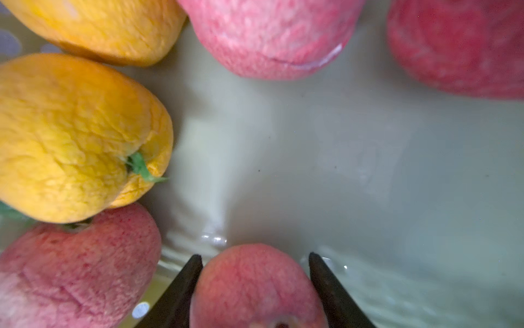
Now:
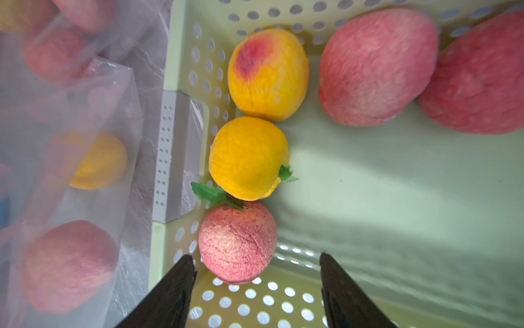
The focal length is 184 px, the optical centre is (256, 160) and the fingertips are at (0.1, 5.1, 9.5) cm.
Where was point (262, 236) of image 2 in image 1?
[95, 282]
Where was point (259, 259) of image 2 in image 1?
[89, 322]
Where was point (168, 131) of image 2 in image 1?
out of view
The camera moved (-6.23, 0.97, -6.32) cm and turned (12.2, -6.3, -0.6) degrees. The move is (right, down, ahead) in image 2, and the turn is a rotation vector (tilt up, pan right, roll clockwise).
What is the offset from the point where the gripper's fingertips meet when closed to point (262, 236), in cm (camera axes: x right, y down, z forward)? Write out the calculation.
Same point in image 1: (95, 282)
Lens distortion: small
Corrected for the turn = (95, 282) rotated by (-12.2, 6.3, 0.6) degrees = (102, 331)
Shift in x = 102 - 262 = -160 px
Pixels from centre = 102 - 256 = -154 px
Depth = (focal length × move right - pixels from centre × move ahead) / shift = (184 × (-6.23) - (-154) × (-6.32)) / (-160) = (-1146.32 - 973.28) / (-160) = -2119.6 / (-160) = 13.2 cm
Right of the camera ≈ 0.4 cm
Down from the camera ≈ 5.1 cm
From the fingertips = (right, down, depth) - fingertips = (0.4, 5.1, 13.2) - (0.1, 5.1, 9.5) = (0.3, 0.0, 3.7) cm
Between the fingers? no
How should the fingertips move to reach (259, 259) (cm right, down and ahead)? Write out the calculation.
Same point in image 1: (89, 322)
Lens distortion: small
Corrected for the turn = (89, 322) rotated by (-12.2, 6.3, 0.6) degrees = (87, 383)
Shift in x = 87 - 259 = -172 px
Pixels from centre = 87 - 256 = -169 px
Depth = (focal length × move right - pixels from centre × move ahead) / shift = (184 × (-6.23) - (-169) × (-6.32)) / (-172) = (-1146.32 - 1068.08) / (-172) = -2214.4 / (-172) = 12.9 cm
Right of the camera ≈ 0.2 cm
Down from the camera ≈ 6.5 cm
From the fingertips = (right, down, depth) - fingertips = (0.2, 6.5, 12.9) - (0.1, 5.1, 9.5) = (0.1, 1.4, 3.4) cm
Between the fingers? no
